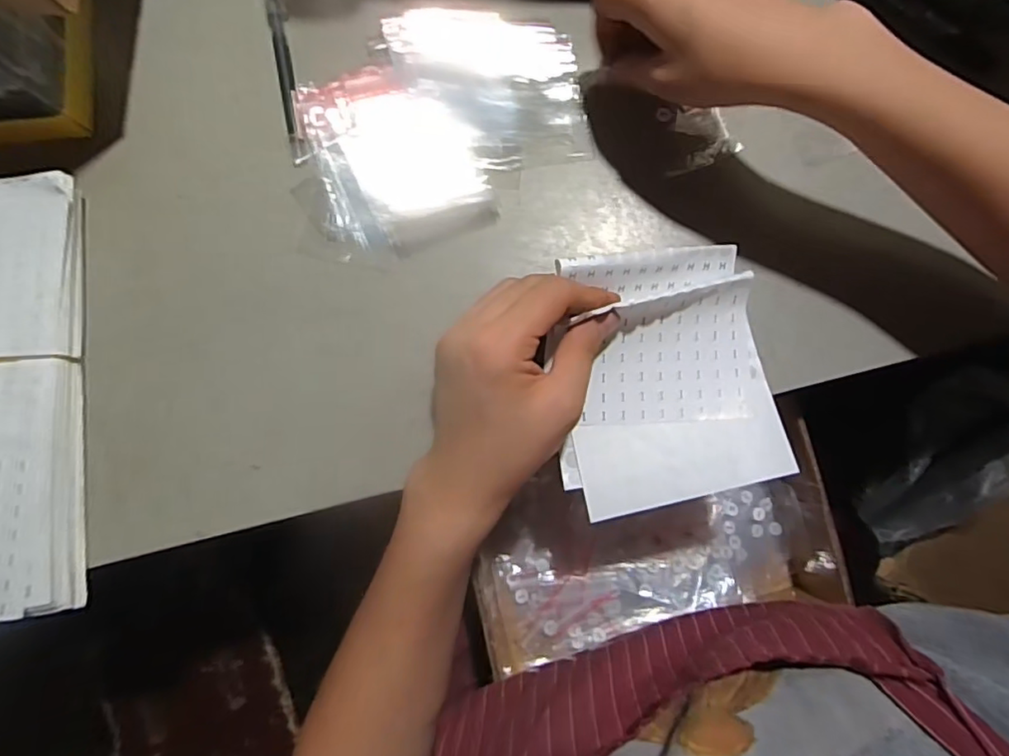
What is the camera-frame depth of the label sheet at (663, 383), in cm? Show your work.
Edge pixels: (676, 248), (676, 504)
Physical size parallel to the image plane: about 14.8 cm
Size in pixels = 504 - 248 = 256 px
Focal length: about 590 px
Distance = focal length * physical size / size in pixels = 590 * 14.8 / 256 = 34.1 cm
